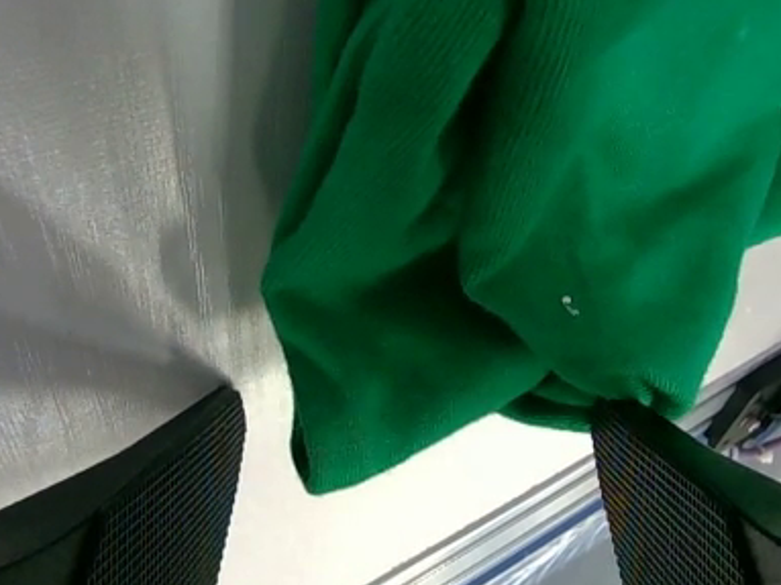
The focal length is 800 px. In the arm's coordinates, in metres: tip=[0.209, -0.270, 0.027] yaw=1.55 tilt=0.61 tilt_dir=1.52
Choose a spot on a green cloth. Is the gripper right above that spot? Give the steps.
Green cloth: at (578, 11)
Spot straight below the gripper: (354, 329)
Offset right in the picture ~ 0.014 m
Offset up in the picture ~ 0.081 m
Picture right, in the arm's axes = (cos(yaw), sin(yaw)) = (cos(1.55), sin(1.55)) = (0.021, 1.000)
Picture up, in the arm's axes = (-sin(yaw), cos(yaw)) = (-1.000, 0.021)
Move = offset right * picture right + offset up * picture up = 0.014 * (0.021, 1.000) + 0.081 * (-1.000, 0.021) = (-0.081, 0.016) m
Goal = tip + move = (0.209, -0.270) + (-0.081, 0.016) = (0.128, -0.254) m
Distance to move = sqrt((-0.081)**2 + 0.016**2) = 0.083 m
Lined up (within 0.02 m)? 0.083 >= 0.02, so no
